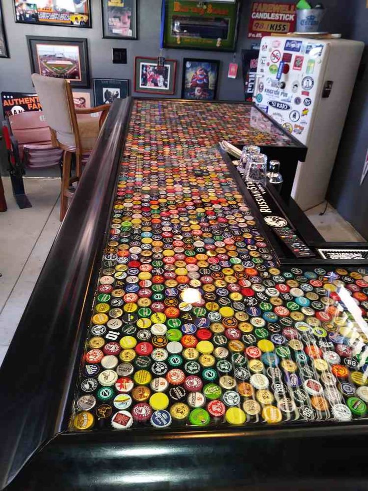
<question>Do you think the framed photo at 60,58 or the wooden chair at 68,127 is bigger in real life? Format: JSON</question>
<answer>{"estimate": "wooden chair"}</answer>
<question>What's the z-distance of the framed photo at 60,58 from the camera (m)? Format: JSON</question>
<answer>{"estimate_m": 4.58}</answer>
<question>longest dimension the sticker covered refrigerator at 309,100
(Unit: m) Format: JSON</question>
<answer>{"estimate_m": 1.33}</answer>
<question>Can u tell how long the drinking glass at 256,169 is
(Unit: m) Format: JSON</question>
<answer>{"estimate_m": 0.13}</answer>
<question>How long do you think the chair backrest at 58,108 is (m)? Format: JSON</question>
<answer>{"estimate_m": 0.56}</answer>
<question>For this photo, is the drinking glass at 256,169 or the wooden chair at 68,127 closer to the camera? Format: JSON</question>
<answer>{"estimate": "drinking glass"}</answer>
